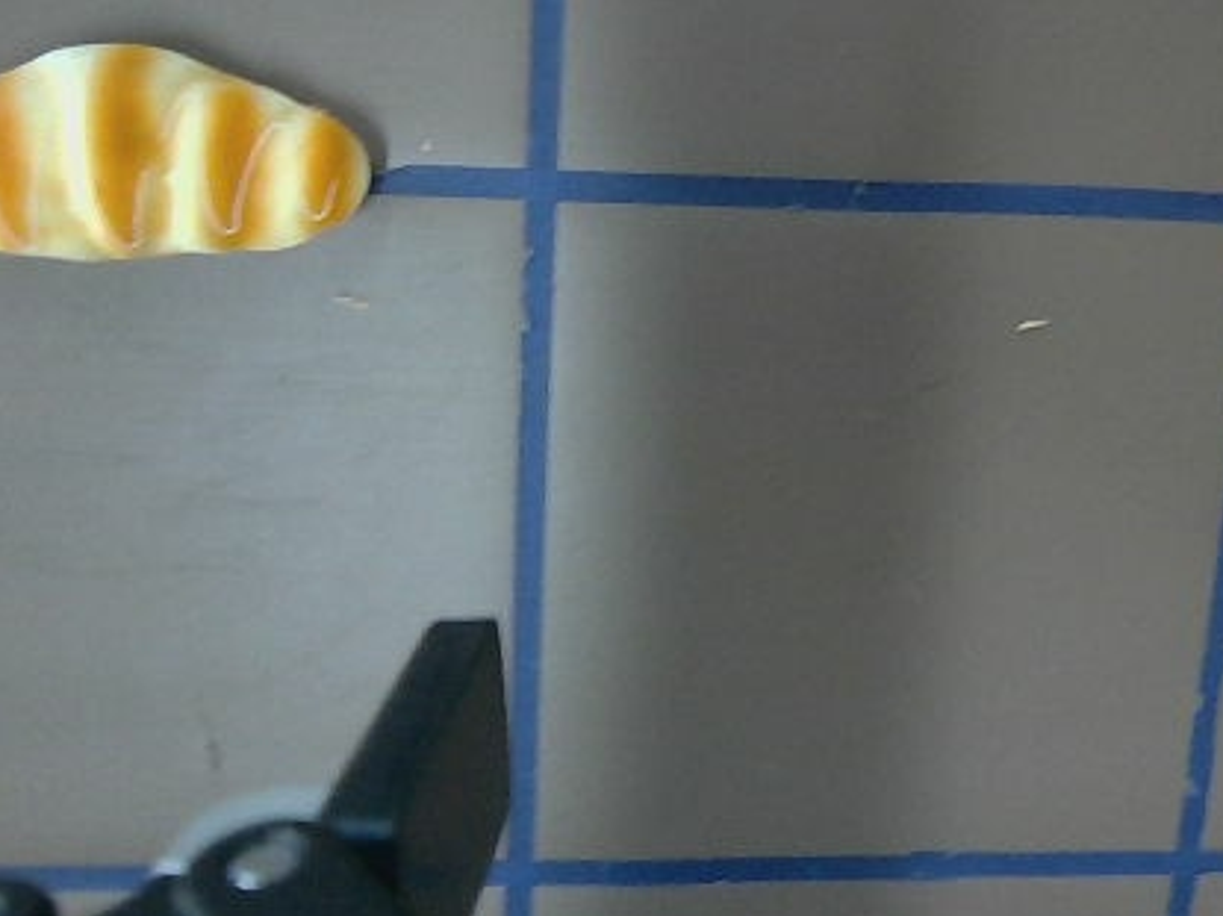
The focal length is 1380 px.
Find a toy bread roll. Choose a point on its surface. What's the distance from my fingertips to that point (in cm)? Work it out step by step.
Where the fingertips would meet: pixel (916, 651), depth ≈ 15.9 cm
Toy bread roll: pixel (95, 151), depth ≈ 37.8 cm
Forward = object depth - fingertip depth = 37.8 - 15.9 = 21.9 cm
Right of the fingertips ≈ -20.9 cm
Down from the fingertips ≈ -8.4 cm
Distance = sqrt(forward^2 + right^2 + down^2) = sqrt(21.9^2 + (-20.9)^2 + (-8.4)^2) = 31.4 cm
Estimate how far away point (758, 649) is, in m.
0.464
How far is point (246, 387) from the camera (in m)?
0.430
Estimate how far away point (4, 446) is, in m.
0.427
